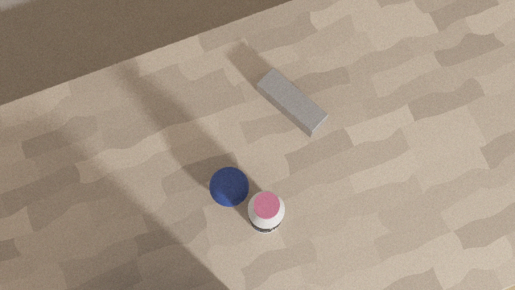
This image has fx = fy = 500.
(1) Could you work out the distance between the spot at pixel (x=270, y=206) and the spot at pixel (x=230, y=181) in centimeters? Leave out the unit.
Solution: 10
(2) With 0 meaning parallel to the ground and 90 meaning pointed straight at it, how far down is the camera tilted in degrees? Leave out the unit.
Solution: 76
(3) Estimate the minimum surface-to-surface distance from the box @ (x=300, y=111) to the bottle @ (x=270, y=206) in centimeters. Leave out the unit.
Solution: 11
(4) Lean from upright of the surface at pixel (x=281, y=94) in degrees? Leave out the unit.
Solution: 90
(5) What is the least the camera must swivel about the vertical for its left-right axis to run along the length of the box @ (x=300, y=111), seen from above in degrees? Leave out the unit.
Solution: 43
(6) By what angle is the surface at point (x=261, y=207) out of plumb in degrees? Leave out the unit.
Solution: 90
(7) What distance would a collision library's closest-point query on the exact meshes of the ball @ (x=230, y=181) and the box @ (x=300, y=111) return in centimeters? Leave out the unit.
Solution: 11
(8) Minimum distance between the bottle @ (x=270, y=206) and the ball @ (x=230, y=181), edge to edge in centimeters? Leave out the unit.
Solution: 1
